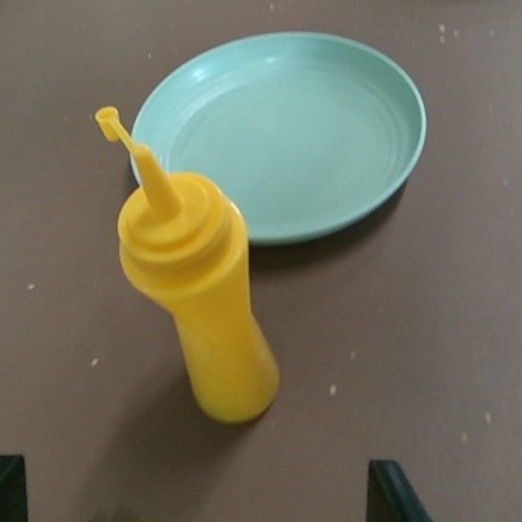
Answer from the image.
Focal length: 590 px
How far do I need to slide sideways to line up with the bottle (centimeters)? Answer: 0.7 cm left
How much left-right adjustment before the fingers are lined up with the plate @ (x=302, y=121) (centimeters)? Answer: 5.8 cm right
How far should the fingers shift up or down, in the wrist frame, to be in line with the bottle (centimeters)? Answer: 6.0 cm up
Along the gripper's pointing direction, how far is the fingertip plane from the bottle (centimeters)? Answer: 3.3 cm
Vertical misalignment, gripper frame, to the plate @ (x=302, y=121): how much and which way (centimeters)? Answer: 12.8 cm up
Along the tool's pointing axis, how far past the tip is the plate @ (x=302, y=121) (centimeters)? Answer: 27.2 cm
